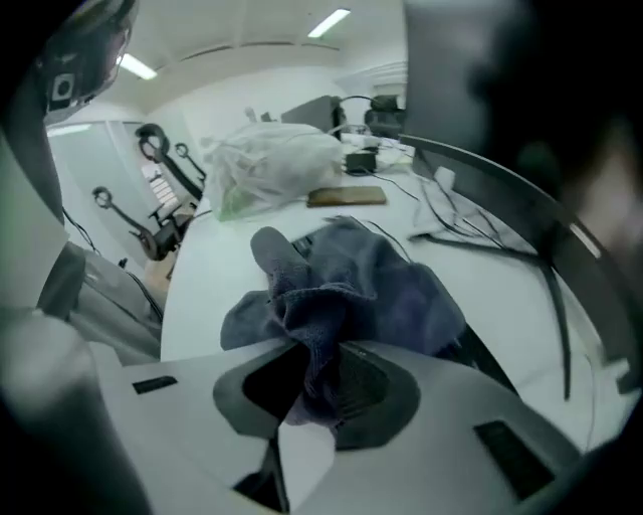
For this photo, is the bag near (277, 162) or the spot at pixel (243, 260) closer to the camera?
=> The spot at pixel (243, 260)
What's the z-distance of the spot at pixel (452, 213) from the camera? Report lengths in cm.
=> ~22.7 cm
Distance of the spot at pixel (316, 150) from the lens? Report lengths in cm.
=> ~26.8 cm
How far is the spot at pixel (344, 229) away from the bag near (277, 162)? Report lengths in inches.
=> ~7.6 in
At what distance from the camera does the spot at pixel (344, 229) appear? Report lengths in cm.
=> ~18.4 cm
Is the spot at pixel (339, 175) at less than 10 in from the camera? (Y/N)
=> N
